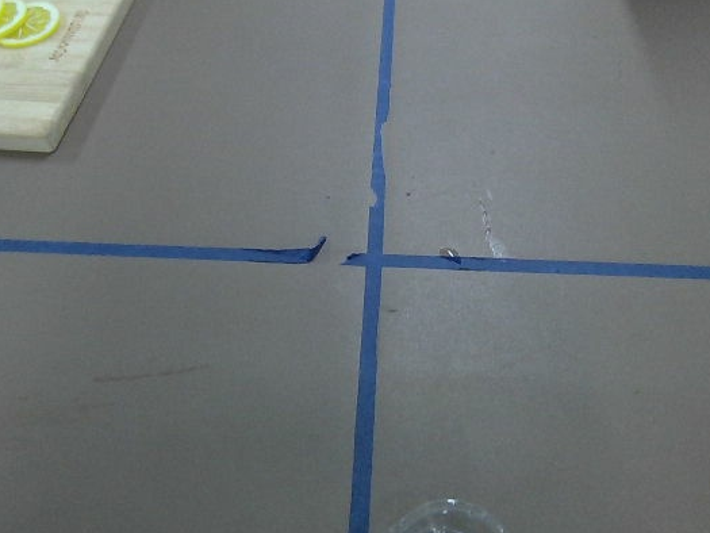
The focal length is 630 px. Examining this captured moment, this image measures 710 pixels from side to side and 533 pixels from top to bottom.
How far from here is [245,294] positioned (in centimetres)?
38.0

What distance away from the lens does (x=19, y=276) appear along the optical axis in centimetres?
38.9

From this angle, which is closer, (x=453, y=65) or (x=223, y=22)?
(x=453, y=65)

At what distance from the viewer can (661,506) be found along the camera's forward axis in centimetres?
30.5

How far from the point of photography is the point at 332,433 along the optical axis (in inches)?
12.89

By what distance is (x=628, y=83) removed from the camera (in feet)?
1.63

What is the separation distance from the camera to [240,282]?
38.6 centimetres

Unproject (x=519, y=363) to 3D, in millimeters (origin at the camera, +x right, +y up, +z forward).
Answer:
(93, -54, 352)

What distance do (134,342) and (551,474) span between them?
239 millimetres

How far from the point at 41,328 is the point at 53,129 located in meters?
0.16

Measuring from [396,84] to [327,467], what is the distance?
1.016ft

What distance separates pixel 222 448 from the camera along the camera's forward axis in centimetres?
32.2

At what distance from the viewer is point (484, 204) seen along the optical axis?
1.387 ft

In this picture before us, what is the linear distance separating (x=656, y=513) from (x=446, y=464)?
102 millimetres

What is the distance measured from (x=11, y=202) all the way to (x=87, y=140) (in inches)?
2.84

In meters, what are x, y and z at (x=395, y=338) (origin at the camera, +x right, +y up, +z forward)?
(0.023, -0.042, 0.362)

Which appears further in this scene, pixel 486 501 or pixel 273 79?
pixel 273 79

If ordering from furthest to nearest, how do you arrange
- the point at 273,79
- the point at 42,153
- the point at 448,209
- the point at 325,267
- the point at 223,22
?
the point at 223,22 → the point at 273,79 → the point at 42,153 → the point at 448,209 → the point at 325,267

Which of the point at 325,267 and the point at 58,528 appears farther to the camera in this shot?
the point at 325,267

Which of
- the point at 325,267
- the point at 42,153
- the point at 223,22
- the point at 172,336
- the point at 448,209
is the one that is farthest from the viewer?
the point at 223,22

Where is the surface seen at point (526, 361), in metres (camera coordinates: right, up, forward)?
(0.097, -0.054, 0.352)

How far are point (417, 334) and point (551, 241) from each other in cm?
11.3

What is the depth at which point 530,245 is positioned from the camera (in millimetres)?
402
